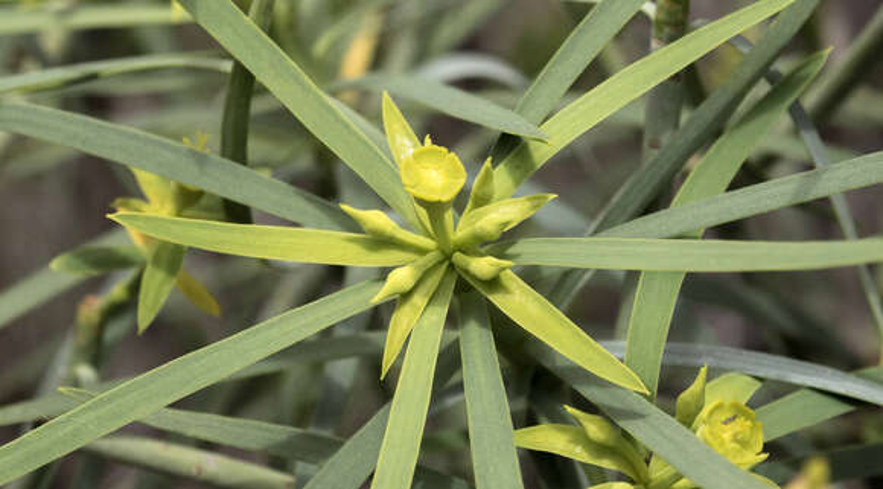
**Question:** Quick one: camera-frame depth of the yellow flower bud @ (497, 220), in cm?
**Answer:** 13 centimetres from the camera.

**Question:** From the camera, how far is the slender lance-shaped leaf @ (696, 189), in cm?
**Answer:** It's about 14 centimetres away.

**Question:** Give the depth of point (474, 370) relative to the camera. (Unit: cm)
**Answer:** It's roughly 13 centimetres from the lens.

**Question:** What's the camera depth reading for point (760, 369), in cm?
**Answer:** 15 centimetres.

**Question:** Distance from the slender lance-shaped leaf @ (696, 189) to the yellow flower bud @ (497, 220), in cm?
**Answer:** Around 3 centimetres, point to point.

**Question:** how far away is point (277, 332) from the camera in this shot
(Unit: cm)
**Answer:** Depth: 13 centimetres.

